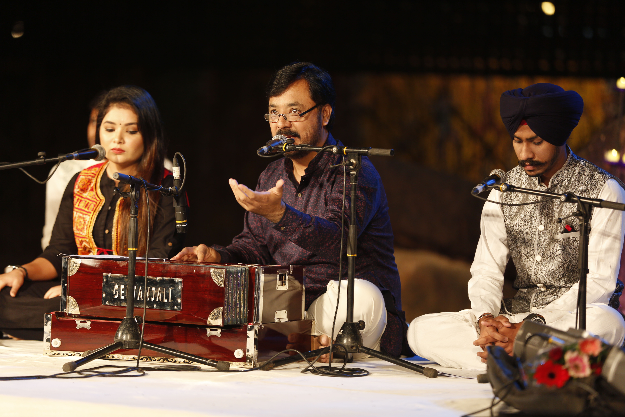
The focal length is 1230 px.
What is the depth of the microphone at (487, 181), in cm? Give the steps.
Opposite edges: (471, 191), (506, 174)
Actual size across the view ≈ 16.7 cm
Size in pixels = √((506 - 471)² + (191 - 174)²) = 39 px
Distance from the camera = focal length · actual size / size in pixels = 1230 · 16.7 / 39 = 526.7 cm
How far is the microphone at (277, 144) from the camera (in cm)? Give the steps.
Opposite edges: (257, 153), (294, 140)
Actual size across the view ≈ 18.0 cm
Size in pixels = √((294 - 257)² + (153 - 140)²) = 39 px
Distance from the camera = focal length · actual size / size in pixels = 1230 · 18.0 / 39 = 567.7 cm
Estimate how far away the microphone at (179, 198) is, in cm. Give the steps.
Opposite edges: (177, 152), (182, 233)
Actual size across the view ≈ 39.0 cm
Size in pixels = √((182 - 177)² + (233 - 152)²) = 81 px
Distance from the camera = focal length · actual size / size in pixels = 1230 · 39.0 / 81 = 592.2 cm
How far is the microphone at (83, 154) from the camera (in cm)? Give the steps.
Opposite edges: (65, 155), (105, 156)
Actual size across the view ≈ 19.7 cm
Size in pixels = √((105 - 65)² + (156 - 155)²) = 40 px
Distance from the camera = focal length · actual size / size in pixels = 1230 · 19.7 / 40 = 605.8 cm
